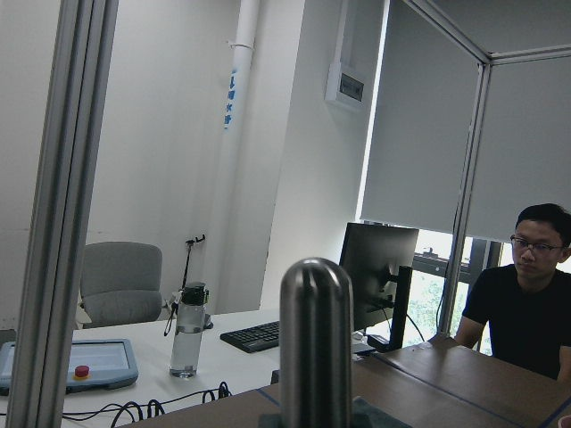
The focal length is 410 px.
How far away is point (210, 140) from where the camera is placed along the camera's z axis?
2.961 meters

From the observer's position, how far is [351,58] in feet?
9.292

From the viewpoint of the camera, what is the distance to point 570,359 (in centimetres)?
139.8

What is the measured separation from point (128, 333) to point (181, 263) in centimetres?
167.6

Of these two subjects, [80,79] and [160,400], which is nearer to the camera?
[80,79]

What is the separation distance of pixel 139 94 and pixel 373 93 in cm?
163.2

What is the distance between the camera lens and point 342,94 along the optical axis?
2723 mm

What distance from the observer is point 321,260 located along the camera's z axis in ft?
0.389

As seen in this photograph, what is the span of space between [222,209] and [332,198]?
2.510ft

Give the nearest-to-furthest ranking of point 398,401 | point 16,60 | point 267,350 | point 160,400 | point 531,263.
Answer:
point 398,401 < point 160,400 < point 267,350 < point 531,263 < point 16,60

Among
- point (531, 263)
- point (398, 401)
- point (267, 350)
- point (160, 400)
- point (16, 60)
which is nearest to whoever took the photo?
point (398, 401)

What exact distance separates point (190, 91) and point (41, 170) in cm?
244.7

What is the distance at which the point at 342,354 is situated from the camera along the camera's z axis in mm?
111

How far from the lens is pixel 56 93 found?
513mm

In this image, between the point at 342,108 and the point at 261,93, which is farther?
the point at 342,108

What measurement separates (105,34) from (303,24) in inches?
85.88

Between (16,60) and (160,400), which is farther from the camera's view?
(16,60)

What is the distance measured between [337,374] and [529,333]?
1721mm

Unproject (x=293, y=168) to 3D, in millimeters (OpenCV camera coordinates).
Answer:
(44, -301, 2576)

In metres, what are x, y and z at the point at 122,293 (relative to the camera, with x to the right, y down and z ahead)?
(-0.844, 0.401, 2.147)

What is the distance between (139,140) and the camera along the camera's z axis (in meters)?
2.612

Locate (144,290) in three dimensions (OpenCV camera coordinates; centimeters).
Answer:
(-76.2, 39.9, 224.4)

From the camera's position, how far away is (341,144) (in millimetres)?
2879
